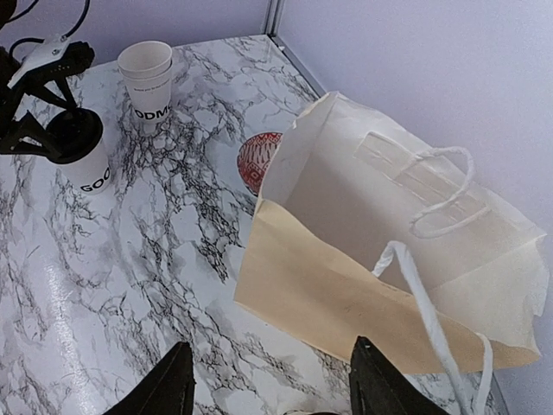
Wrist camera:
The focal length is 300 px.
### Distance to the spot at pixel (x=243, y=30) exceeds distance to the spot at pixel (x=265, y=375) by how much? In centimeters, please.
roughly 37.7 cm

### Check the photo: how much farther is the spot at pixel (x=221, y=18) than the spot at pixel (x=241, y=172)? In centimeters, please.
roughly 23.7 cm

### In terms of distance to the camera, which is greater: the spot at pixel (x=383, y=404) or the spot at pixel (x=83, y=84)?
the spot at pixel (x=83, y=84)

### Along the viewing direction, how far away is the spot at pixel (x=445, y=143)? In centimeters, please.
roughly 40.0 cm

